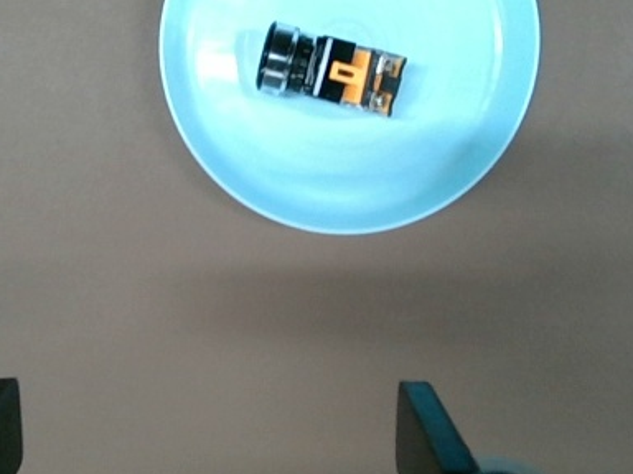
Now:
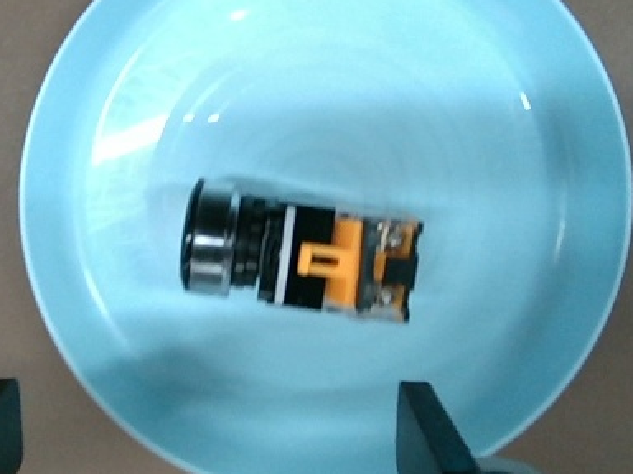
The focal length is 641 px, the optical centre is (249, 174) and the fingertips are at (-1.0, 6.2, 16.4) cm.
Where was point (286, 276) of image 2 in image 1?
[321, 79]
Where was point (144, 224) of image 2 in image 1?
[232, 52]
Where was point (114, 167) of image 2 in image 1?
[218, 12]
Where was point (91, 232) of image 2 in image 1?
[199, 54]
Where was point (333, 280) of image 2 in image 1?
[349, 85]
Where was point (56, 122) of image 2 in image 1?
out of view
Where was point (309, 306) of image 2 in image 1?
[332, 100]
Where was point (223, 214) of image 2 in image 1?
[287, 42]
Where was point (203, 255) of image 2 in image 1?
[272, 66]
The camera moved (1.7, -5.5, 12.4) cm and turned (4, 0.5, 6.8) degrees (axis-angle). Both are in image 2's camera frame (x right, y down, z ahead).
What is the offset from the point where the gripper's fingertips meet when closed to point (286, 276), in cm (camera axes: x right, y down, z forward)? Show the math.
Same point in image 1: (321, 79)
Lens distortion: small
Without the rotation = (321, 79) rotated by (-4, -0.5, -6.8) degrees = (306, 117)
Parallax in y = 117 − 276 = -159 px
Pixels from centre = 117 − 174 = -57 px
Depth = (focal length × move down − pixels from centre × move ahead) / parallax = (641 × (-5.5) − (-57) × 12.4) / (-159) = (-3525.5 − (-706.8)) / (-159) = -2818.7 / (-159) = 17.7 cm
Right of the camera = (x − centre x) × depth / focal length = (286 − 249) × 17.7 / 641 = 1.0 cm
Down from the camera = (y − centre y) × depth / focal length = (276 − 174) × 17.7 / 641 = 2.8 cm
Offset = (right, down, depth) − fingertips = (1.0, 2.8, 17.7) − (-1.0, 6.2, 16.4) = (2.0, -3.4, 1.3) cm
Would closing now pinch that exact spot? no
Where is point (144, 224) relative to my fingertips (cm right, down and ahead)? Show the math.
Same point in image 1: (232, 52)
Lens distortion: small
Without the rotation = (232, 52) rotated by (-4, -0.5, -6.8) degrees = (215, 101)
Parallax in y = 101 − 224 = -123 px
Pixels from centre = 101 − 174 = -73 px
Depth = (focal length × move down − pixels from centre × move ahead) / parallax = (641 × (-5.5) − (-73) × 12.4) / (-123) = (-3525.5 − (-905.2)) / (-123) = -2620.3 / (-123) = 21.3 cm
Right of the camera = (x − centre x) × depth / focal length = (144 − 249) × 21.3 / 641 = -3.5 cm
Down from the camera = (y − centre y) × depth / focal length = (224 − 174) × 21.3 / 641 = 1.7 cm
Offset = (right, down, depth) − fingertips = (-3.5, 1.7, 21.3) − (-1.0, 6.2, 16.4) = (-2.5, -4.5, 4.9) cm
Would closing now pinch that exact spot? no
